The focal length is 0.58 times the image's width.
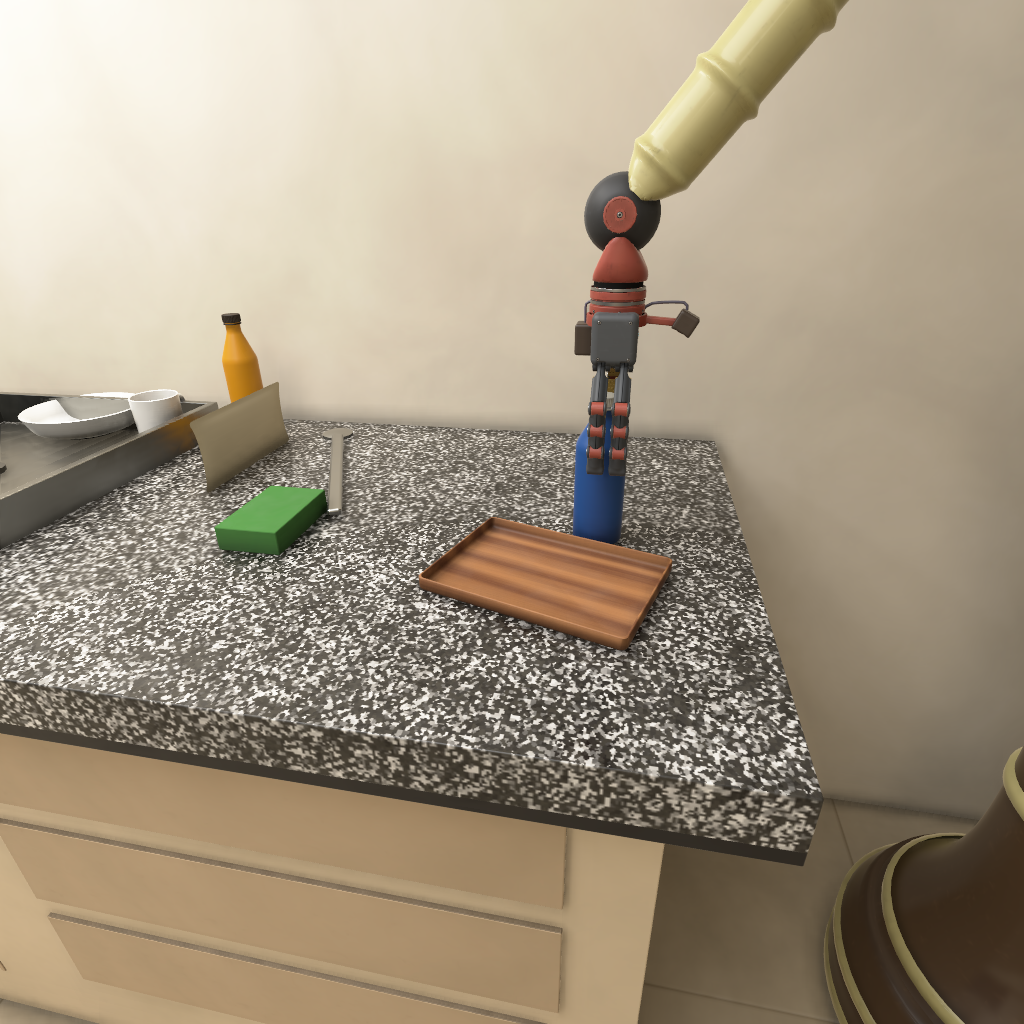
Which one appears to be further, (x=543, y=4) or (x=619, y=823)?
(x=543, y=4)

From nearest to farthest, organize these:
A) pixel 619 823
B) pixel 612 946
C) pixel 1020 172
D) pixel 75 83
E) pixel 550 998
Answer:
pixel 619 823 → pixel 612 946 → pixel 550 998 → pixel 1020 172 → pixel 75 83

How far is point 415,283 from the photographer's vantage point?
1.162 m

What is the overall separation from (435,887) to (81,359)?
135.5 cm

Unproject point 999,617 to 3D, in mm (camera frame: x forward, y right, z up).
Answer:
(1230, 985, -213)

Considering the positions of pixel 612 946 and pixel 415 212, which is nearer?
pixel 612 946

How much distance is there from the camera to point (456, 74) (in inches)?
39.42

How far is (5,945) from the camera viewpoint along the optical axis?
3.417 feet

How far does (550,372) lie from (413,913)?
904mm

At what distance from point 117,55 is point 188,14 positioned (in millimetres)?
164

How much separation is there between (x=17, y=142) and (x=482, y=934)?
1611 millimetres

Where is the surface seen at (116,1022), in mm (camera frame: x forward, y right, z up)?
(1096, -712, -919)

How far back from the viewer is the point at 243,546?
0.810 metres

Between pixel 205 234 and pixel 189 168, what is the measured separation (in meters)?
0.114

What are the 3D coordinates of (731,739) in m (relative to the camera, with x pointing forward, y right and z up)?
(0.517, 0.187, -0.193)

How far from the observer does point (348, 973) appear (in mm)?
858

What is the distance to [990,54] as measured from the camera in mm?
867

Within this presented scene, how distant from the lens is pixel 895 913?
1.057 meters

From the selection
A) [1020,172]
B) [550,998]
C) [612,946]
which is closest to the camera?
[612,946]

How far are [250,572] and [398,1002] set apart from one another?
0.639 m

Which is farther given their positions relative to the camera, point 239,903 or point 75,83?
point 75,83

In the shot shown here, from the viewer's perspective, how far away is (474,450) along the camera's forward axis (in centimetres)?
115.3

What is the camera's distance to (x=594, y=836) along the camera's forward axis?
634mm
